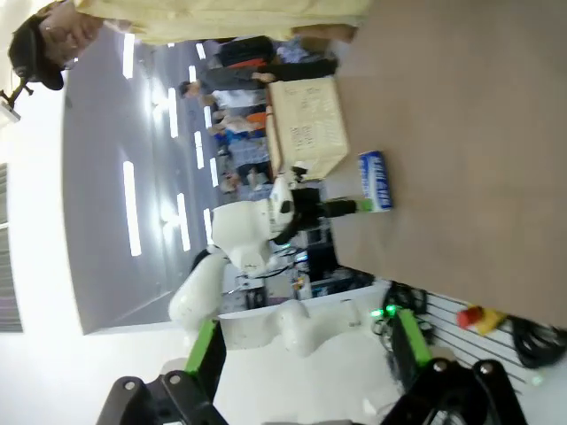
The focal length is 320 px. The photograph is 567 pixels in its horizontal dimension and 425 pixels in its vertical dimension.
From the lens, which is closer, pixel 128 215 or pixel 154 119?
pixel 128 215

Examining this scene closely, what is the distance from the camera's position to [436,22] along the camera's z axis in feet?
1.224

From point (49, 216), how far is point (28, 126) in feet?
2.872

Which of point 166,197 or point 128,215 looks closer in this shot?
point 128,215

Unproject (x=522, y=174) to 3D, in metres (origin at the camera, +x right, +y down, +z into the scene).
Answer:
(0.277, -0.050, 0.290)

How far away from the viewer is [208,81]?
3180 mm

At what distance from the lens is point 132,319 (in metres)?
3.170

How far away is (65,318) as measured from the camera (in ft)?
6.795

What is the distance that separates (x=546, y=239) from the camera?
0.865 ft

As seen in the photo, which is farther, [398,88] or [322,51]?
[322,51]

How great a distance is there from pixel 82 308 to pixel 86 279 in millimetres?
271

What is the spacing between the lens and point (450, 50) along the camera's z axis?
365mm

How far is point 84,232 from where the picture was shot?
8.131ft

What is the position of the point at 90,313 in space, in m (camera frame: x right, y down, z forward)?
(-1.647, 0.826, 2.349)

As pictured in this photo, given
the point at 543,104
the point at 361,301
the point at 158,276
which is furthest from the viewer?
the point at 158,276

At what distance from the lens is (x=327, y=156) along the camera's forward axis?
927 millimetres

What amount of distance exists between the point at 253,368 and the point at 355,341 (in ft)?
2.401

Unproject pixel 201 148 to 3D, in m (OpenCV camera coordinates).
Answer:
(-1.879, -1.672, 7.302)

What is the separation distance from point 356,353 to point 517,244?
1.999 meters

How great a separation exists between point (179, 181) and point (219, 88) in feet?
10.203

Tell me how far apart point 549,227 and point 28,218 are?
303.3 centimetres

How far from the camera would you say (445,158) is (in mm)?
450

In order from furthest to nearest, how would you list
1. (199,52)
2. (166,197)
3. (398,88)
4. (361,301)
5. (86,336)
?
(199,52), (166,197), (86,336), (361,301), (398,88)
